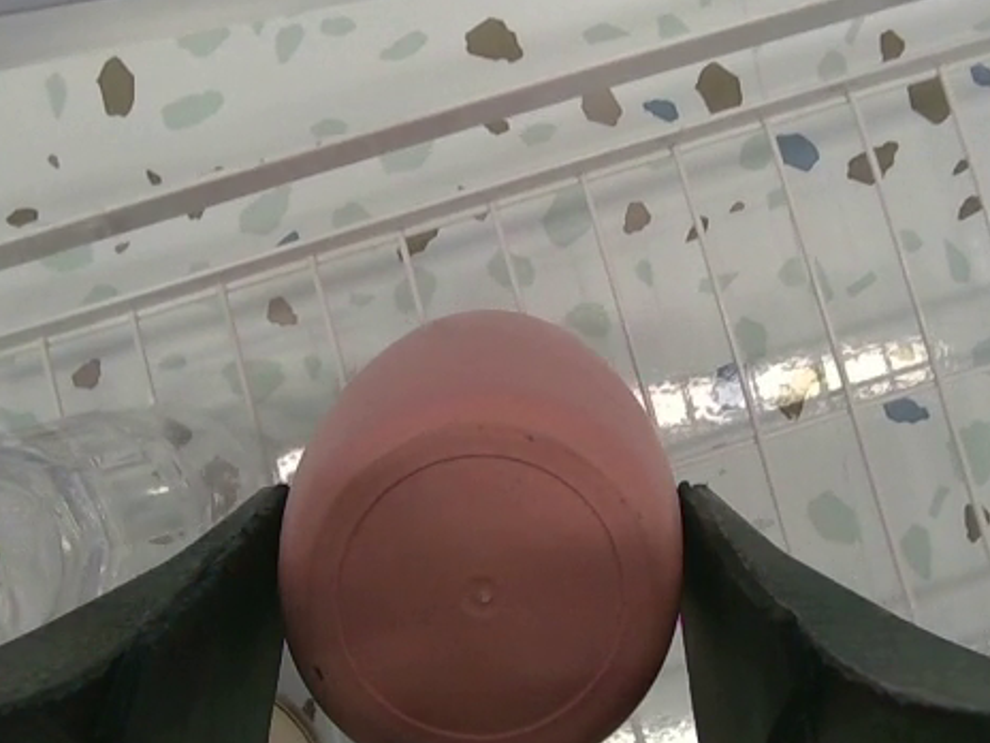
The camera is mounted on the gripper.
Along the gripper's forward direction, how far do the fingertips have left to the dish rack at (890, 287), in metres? For the fingertips to be even with the dish rack at (890, 287), the arm must advance 0.12 meters.
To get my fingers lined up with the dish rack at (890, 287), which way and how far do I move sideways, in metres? Compared with the fingertips, the dish rack at (890, 287) sits off to the side by 0.12 meters to the right.
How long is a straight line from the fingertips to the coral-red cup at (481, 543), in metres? Distance from the fingertips to the coral-red cup at (481, 543): 0.04 meters.
